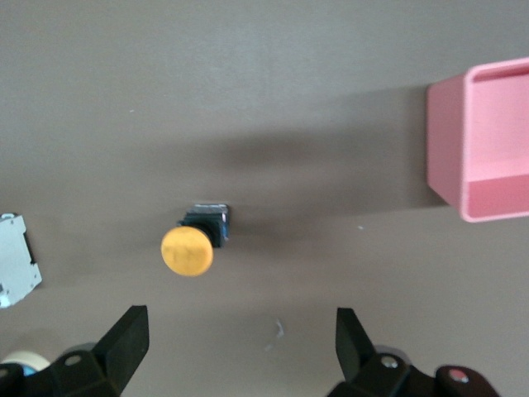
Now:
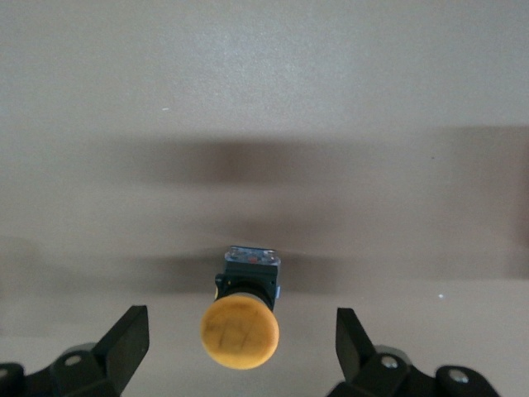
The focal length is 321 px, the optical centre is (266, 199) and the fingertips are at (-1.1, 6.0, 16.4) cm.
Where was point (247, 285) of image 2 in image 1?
[196, 224]
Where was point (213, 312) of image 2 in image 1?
[167, 238]
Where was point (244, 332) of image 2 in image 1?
[188, 249]
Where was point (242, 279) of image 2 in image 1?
[194, 222]
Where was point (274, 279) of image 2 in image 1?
[218, 220]
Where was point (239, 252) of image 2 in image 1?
[198, 207]
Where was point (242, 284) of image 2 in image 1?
[193, 224]
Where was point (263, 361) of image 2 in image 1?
[204, 268]
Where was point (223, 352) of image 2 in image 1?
[177, 264]
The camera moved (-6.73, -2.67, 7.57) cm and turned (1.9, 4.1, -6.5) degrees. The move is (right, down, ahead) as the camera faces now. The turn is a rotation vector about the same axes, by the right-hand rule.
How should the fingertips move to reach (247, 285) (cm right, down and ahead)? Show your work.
In image 1: (196, 224)
Lens distortion: small
With the camera's turn undone = (196, 224) rotated by (-1.9, -4.1, 6.5) degrees = (168, 226)
Parallax in x = 168 - 247 = -79 px
Pixels from centre = 168 - 266 = -98 px
Depth = (focal length * move right - pixels from centre * move ahead) / parallax = (321 * (-6.73) - (-98) * 7.57) / (-79) = (-2160.33 - (-741.86)) / (-79) = -1418.47 / (-79) = 18.0 cm
Right of the camera = (x - centre x) * depth / focal length = (247 - 266) * 18.0 / 321 = -1.1 cm
Down from the camera = (y - centre y) * depth / focal length = (285 - 199) * 18.0 / 321 = 4.8 cm
Offset = (right, down, depth) - fingertips = (-1.1, 4.8, 18.0) - (-1.1, 6.0, 16.4) = (0.0, -1.2, 1.6) cm
Would closing now pinch that exact spot? no
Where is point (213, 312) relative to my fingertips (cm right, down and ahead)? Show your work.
In image 1: (167, 238)
Lens distortion: small
With the camera's turn undone = (167, 238) rotated by (-1.9, -4.1, 6.5) degrees = (136, 237)
Parallax in x = 136 - 213 = -77 px
Pixels from centre = 136 - 266 = -130 px
Depth = (focal length * move right - pixels from centre * move ahead) / parallax = (321 * (-6.73) - (-130) * 7.57) / (-77) = (-2160.33 - (-984.1)) / (-77) = -1176.23 / (-77) = 15.3 cm
Right of the camera = (x - centre x) * depth / focal length = (213 - 266) * 15.3 / 321 = -2.5 cm
Down from the camera = (y - centre y) * depth / focal length = (312 - 199) * 15.3 / 321 = 5.4 cm
Offset = (right, down, depth) - fingertips = (-2.5, 5.4, 15.3) - (-1.1, 6.0, 16.4) = (-1.4, -0.6, -1.1) cm
Would closing now pinch that exact spot? yes
